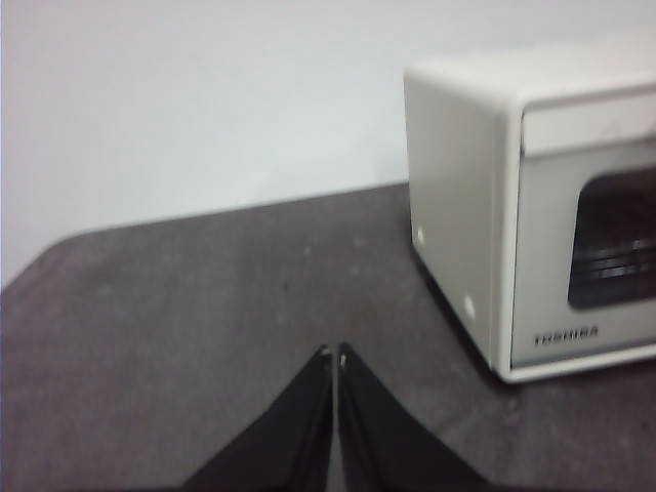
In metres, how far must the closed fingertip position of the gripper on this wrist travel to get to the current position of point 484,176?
0.172

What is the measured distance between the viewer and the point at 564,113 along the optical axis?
221 millimetres

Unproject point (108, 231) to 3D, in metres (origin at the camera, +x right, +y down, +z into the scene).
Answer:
(-0.350, -0.024, 0.720)

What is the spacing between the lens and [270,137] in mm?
698

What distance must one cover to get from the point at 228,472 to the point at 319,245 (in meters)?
0.510

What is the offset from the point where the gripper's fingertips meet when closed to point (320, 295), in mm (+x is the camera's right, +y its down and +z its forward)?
(-17, 21, 351)

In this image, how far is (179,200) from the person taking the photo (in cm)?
72.8

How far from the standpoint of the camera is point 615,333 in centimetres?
29.2

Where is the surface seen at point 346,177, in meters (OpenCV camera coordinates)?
(0.018, -0.110, 0.738)

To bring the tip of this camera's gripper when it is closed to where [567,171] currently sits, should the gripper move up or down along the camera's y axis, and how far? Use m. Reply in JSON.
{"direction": "up", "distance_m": 0.068}

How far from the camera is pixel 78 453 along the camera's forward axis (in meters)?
0.324

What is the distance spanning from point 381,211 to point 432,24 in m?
0.269

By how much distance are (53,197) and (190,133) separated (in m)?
0.232

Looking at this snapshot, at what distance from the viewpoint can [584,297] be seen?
276 millimetres

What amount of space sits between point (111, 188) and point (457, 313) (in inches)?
22.73

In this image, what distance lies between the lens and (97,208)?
2.368 ft

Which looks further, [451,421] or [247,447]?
[451,421]

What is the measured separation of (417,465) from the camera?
2.68 inches

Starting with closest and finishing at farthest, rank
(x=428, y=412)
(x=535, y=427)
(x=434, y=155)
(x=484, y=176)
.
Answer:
(x=484, y=176) → (x=535, y=427) → (x=428, y=412) → (x=434, y=155)

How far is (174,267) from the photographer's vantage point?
576 mm

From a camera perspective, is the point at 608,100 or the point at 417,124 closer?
the point at 608,100

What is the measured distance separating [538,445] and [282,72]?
56.1cm

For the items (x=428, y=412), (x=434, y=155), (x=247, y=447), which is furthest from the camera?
(x=434, y=155)

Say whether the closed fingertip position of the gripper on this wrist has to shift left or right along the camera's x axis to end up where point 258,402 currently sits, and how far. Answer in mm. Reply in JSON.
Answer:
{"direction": "left", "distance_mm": 58}

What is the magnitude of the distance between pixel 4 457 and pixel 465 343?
35.1 centimetres

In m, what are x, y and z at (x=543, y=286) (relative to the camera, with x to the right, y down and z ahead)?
(0.119, 0.023, 0.268)

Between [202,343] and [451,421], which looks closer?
[451,421]
